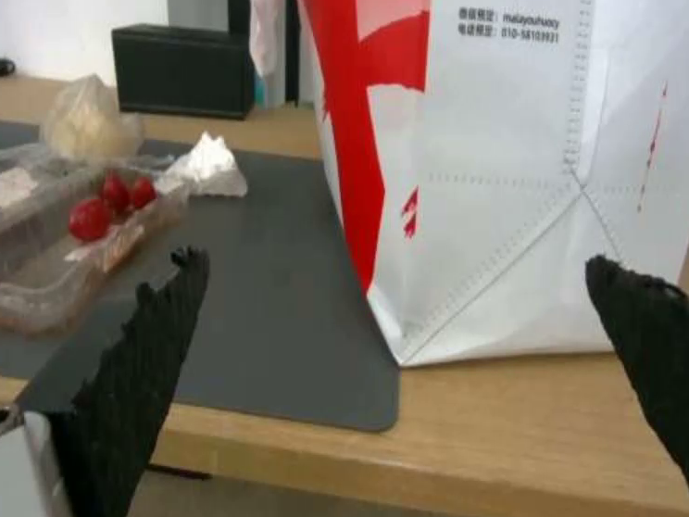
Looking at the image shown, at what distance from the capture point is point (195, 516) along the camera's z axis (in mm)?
1201

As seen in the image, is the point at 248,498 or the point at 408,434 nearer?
the point at 408,434

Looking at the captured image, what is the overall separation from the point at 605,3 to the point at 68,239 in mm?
419

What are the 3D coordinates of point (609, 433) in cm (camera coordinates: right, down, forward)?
(16.8, 8.3, 27.8)

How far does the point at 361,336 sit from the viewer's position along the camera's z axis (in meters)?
0.321

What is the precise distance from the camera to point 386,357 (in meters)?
0.306

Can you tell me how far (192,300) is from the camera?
113mm

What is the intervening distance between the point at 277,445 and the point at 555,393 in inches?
7.35

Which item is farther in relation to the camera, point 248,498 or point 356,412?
point 248,498

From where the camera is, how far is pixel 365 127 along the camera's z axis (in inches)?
11.16

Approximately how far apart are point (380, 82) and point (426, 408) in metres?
0.152

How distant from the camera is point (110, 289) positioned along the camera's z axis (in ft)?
1.107

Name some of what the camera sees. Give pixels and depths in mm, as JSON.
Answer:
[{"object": "bag", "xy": [552, 136], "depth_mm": 263}]

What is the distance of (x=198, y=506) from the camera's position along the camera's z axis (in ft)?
4.002

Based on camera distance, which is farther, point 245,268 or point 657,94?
point 245,268

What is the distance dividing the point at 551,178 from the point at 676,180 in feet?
0.304

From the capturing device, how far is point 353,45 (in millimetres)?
278

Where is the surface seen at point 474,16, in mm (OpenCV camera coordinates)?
(71, -99, 245)
